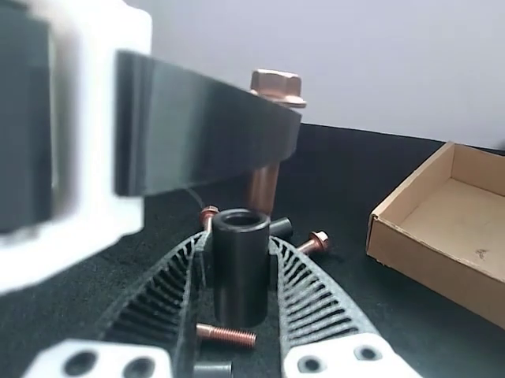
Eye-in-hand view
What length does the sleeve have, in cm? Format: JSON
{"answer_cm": 4.1}

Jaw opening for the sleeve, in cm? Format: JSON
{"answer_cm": 1.9}

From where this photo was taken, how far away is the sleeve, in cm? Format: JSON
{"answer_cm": 11.7}

